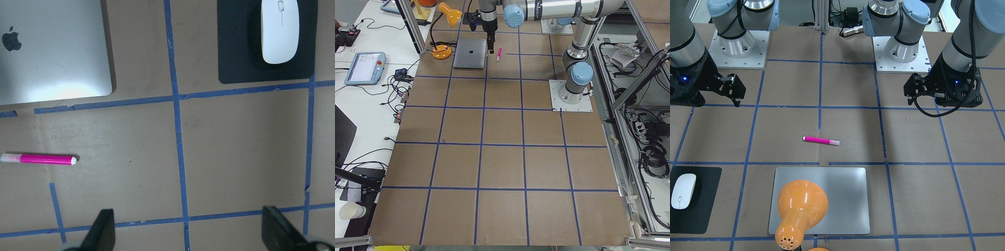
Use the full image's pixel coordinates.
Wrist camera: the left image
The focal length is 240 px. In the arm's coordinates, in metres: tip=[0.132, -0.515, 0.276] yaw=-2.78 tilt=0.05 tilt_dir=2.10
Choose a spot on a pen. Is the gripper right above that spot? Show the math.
Pen: pixel (39, 157)
Where the gripper would land: (174, 132)
Error right in the image ≈ -0.243 m
Error up in the image ≈ -0.038 m
Image right, in the arm's axes = (cos(yaw), sin(yaw)) = (cos(-2.78), sin(-2.78)) = (-0.935, -0.354)
Image up, in the arm's axes = (-sin(yaw), cos(yaw)) = (0.354, -0.935)
Move = error right * image right + error up * image up = -0.243 * (-0.935, -0.354) + (-0.038) * (0.354, -0.935) = (0.214, 0.122) m
Target = tip + move = (0.132, -0.515) + (0.214, 0.122) = (0.346, -0.393) m
Distance to move = sqrt(0.214^2 + 0.122^2) = 0.246 m
Lined up (within 0.02 m)? 0.246 >= 0.02, so no
